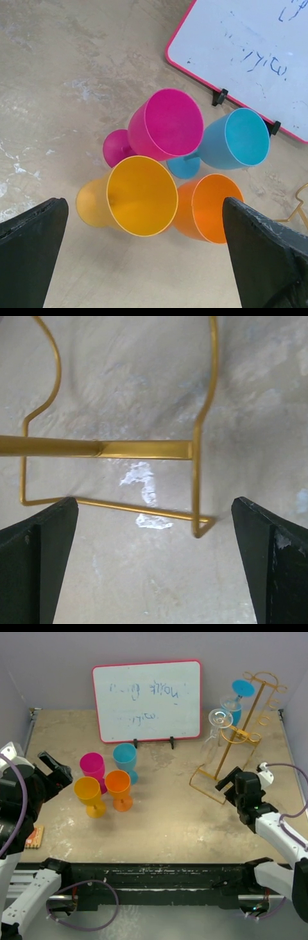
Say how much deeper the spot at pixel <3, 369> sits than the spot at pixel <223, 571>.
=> I'd say 10.3 centimetres.
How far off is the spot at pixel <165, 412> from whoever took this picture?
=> 22.2 centimetres from the camera.
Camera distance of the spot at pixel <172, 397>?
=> The spot at pixel <172, 397> sits about 21.8 centimetres away.
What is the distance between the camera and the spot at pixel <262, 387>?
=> That's 18.8 centimetres.
